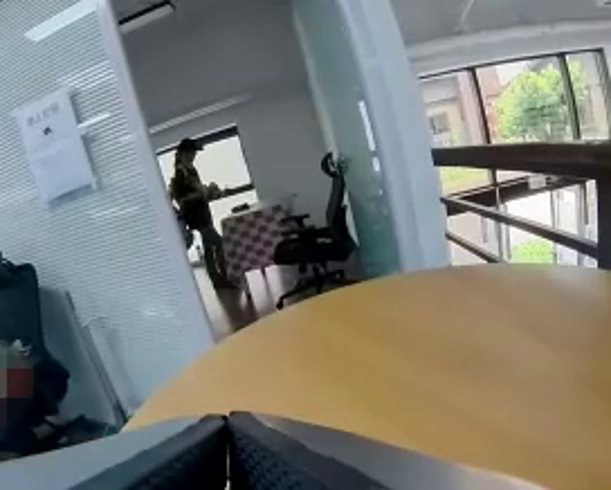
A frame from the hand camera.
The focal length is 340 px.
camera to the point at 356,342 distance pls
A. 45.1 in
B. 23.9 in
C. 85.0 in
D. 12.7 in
B. 23.9 in
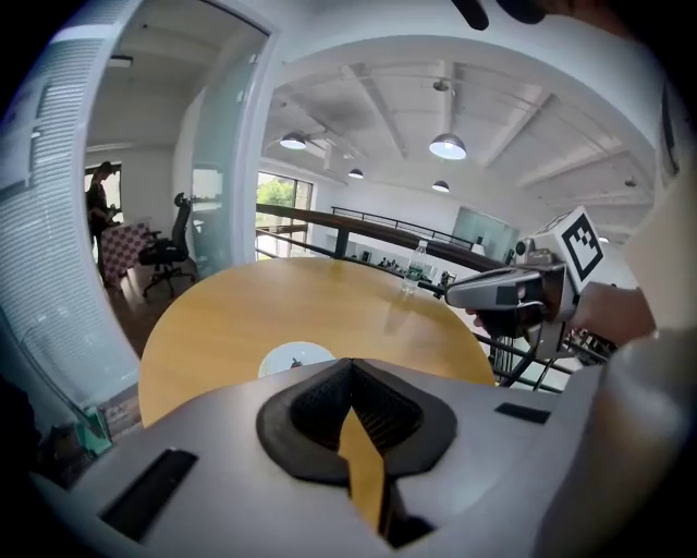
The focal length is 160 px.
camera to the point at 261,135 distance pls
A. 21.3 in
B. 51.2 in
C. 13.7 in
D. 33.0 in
D. 33.0 in
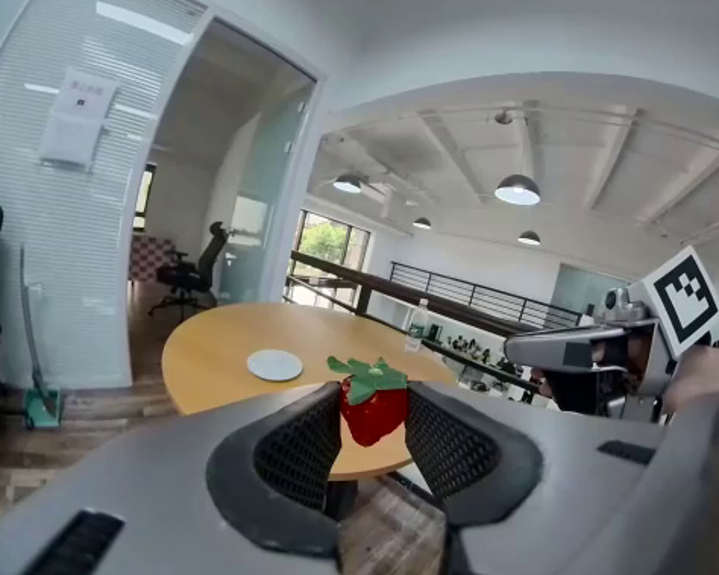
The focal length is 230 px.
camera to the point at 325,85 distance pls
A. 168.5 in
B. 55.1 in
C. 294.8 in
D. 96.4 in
B. 55.1 in
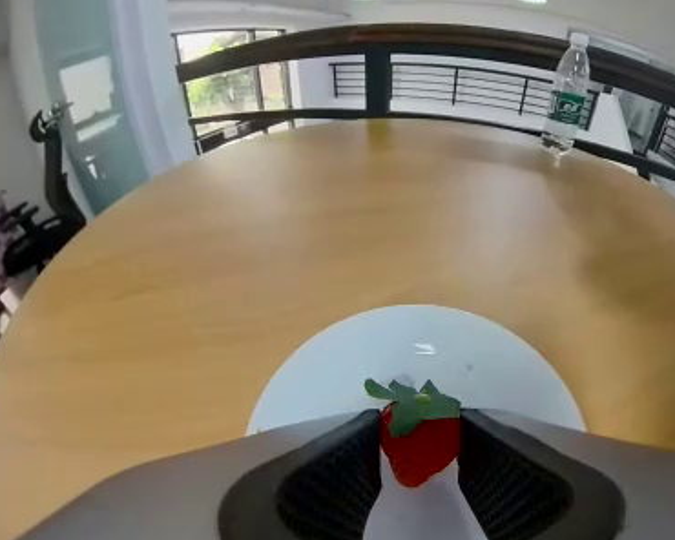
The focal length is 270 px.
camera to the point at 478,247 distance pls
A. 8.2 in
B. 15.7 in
A. 8.2 in
